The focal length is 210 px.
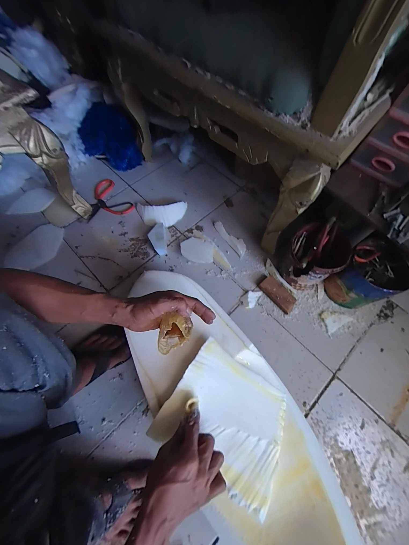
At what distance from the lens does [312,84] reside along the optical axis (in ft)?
1.077

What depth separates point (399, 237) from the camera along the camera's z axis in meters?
0.439

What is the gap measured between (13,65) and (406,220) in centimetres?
117.0

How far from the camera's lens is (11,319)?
244mm

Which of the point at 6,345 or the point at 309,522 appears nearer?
the point at 6,345

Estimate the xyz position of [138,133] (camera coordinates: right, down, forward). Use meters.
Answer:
(-0.230, -0.484, 0.748)

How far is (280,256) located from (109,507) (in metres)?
0.697

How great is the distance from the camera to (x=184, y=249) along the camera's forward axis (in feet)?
2.177

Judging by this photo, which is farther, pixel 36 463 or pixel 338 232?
pixel 338 232

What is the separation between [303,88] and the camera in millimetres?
337

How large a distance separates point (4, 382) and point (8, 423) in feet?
0.333

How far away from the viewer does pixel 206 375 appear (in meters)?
0.422

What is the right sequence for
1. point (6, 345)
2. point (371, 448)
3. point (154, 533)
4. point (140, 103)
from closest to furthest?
point (6, 345)
point (154, 533)
point (371, 448)
point (140, 103)

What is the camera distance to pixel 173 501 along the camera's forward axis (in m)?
0.294

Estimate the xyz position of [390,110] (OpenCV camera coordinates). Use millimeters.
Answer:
(356, -310, 411)

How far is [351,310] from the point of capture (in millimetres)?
626

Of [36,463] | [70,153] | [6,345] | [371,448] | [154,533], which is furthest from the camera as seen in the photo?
[70,153]

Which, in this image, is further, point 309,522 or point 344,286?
point 344,286

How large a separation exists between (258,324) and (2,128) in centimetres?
72.3

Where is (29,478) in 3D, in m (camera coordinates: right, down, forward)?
(-0.262, 0.309, 0.321)

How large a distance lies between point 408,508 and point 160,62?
1.100 meters

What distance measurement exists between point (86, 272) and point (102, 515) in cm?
55.3

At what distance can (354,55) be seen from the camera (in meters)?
0.275
